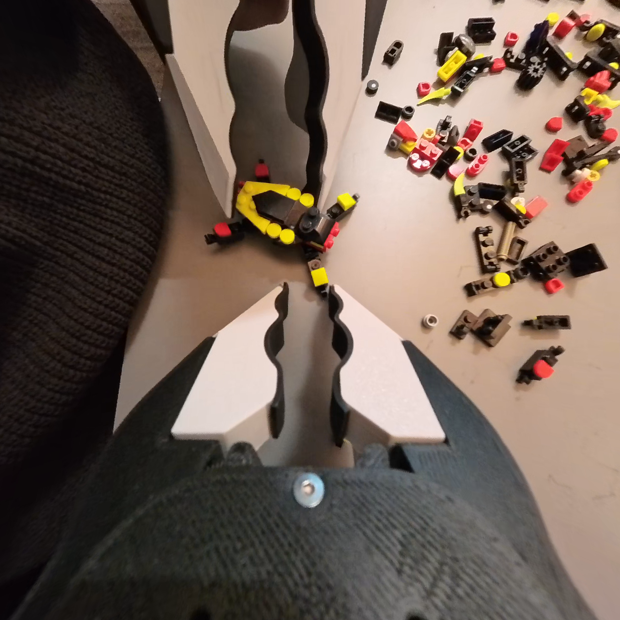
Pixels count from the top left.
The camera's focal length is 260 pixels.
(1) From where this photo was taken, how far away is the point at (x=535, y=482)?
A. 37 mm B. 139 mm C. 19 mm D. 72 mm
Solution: B. 139 mm
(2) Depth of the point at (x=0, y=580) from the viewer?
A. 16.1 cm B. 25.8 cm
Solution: A. 16.1 cm
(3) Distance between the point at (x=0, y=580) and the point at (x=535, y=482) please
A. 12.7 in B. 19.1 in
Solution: A. 12.7 in
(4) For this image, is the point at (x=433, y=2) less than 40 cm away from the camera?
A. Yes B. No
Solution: A. Yes
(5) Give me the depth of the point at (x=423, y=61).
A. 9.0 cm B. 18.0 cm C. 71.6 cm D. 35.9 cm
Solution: B. 18.0 cm
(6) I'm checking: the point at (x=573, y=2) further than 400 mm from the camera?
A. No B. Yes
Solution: A. No
